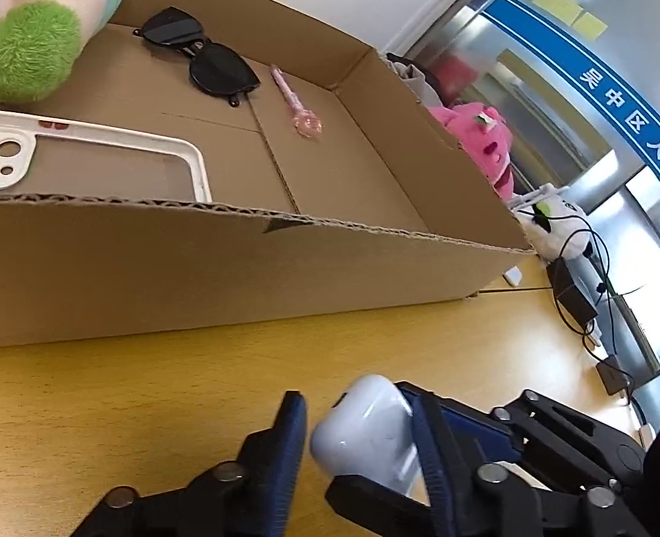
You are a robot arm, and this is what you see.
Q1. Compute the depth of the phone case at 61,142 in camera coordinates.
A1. 15.0 cm

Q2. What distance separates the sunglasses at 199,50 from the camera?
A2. 26.8 cm

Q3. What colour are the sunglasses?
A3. Black

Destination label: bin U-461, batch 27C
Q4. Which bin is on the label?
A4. The label says bin U-461.

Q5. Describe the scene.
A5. A robot gripper holds a small, glossy white object above a light wooden table. Behind it is an open cardboard box with sunglasses, a white phone case, a pink pen-like item and a fuzzy green object inside. Plush toys and black cables sit off to the right, near a blue sign with white characters.

